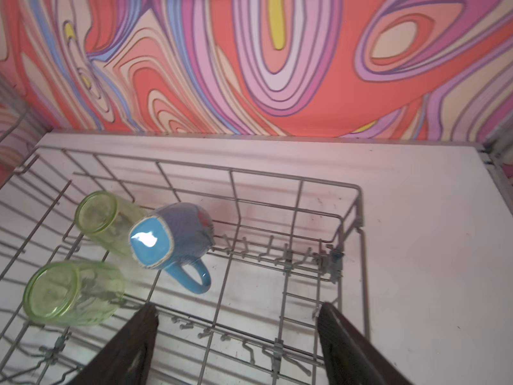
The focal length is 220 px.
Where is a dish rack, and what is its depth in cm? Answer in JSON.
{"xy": [238, 334], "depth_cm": 31.3}
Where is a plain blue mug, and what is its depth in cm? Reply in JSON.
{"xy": [172, 237], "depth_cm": 22.5}
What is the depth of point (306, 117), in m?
0.50
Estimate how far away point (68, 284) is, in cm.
25.5
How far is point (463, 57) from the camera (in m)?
0.36
